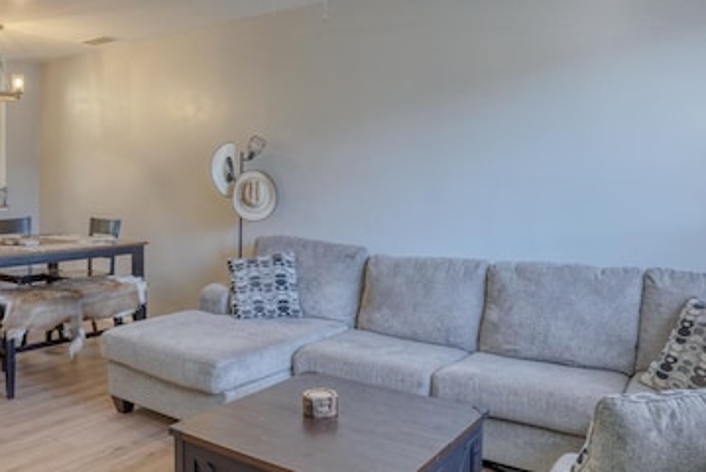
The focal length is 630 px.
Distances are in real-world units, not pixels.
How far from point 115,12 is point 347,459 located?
3.90 m

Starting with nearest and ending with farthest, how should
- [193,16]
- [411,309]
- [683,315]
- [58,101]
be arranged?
[683,315] < [411,309] < [193,16] < [58,101]

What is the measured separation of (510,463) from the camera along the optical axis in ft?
10.3

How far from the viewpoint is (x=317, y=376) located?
3170mm

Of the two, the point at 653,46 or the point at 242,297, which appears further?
the point at 242,297

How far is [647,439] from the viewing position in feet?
5.31

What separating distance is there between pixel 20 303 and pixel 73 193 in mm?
2827

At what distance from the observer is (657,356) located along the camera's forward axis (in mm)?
3177

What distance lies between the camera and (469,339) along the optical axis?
3.71 metres

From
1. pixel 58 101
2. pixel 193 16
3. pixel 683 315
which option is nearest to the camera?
pixel 683 315

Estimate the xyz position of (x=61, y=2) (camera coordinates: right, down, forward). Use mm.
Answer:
(-2115, -1692, 4247)

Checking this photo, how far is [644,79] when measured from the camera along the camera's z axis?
3.51 m

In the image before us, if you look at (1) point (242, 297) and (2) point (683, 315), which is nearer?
(2) point (683, 315)

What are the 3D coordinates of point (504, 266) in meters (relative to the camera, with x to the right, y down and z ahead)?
(0.86, 0.16, 3.75)

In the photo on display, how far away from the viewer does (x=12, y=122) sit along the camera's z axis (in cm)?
644

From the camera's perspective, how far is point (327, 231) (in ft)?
15.4

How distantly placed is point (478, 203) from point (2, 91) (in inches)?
146

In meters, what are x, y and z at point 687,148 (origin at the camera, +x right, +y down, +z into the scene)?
(1.73, -0.47, 3.45)

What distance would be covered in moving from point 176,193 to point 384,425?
142 inches

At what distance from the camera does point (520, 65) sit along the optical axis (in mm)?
3839

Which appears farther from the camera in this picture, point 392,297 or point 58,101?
point 58,101

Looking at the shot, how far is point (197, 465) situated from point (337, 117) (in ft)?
9.21

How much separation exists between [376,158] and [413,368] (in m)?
1.66
